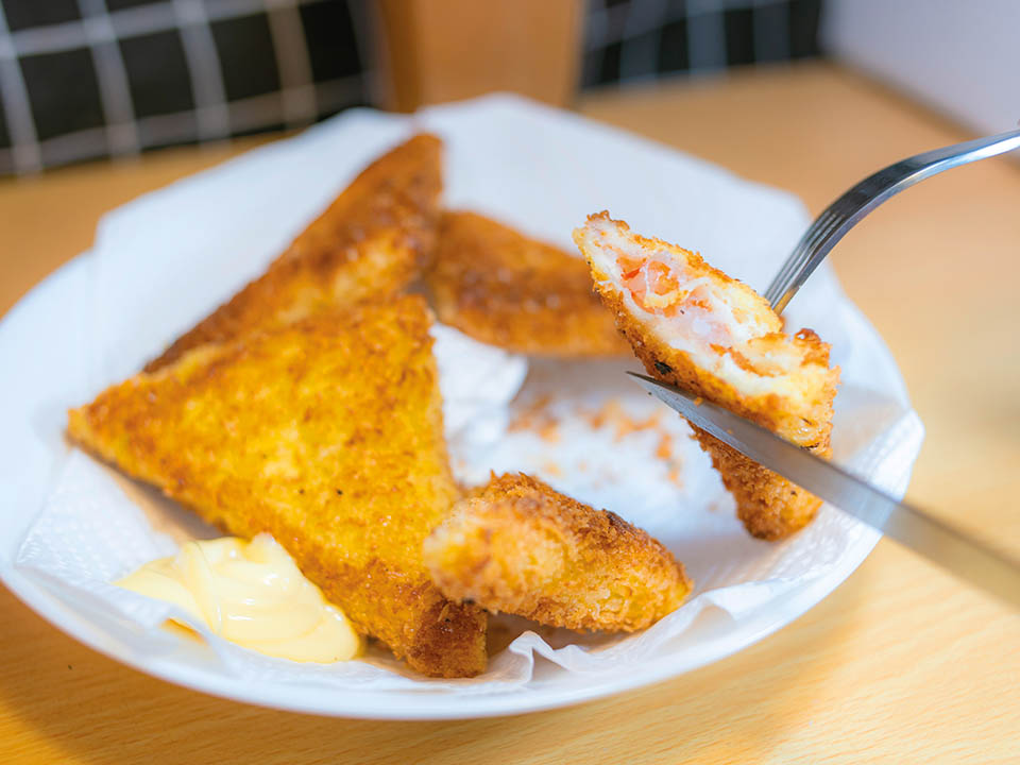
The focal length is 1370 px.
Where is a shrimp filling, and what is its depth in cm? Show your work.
Pixel: (683, 303)
Edge pixels: (616, 257), (744, 343)
Size in pixels = √((744 - 616)² + (343 - 257)²) = 154 px
Actual size ≈ 3.1 cm
Distance = focal length · actual size / size in pixels = 1370 · 3.1 / 154 = 27.6 cm
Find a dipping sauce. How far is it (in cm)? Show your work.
Pixel: (250, 598)
Edge pixels: (146, 564), (360, 643)
Size in pixels = √((360 - 146)² + (643 - 564)²) = 228 px
Actual size ≈ 4.7 cm
Distance = focal length · actual size / size in pixels = 1370 · 4.7 / 228 = 28.2 cm
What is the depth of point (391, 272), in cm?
37.5
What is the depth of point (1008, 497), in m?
0.34
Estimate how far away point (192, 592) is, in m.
0.28
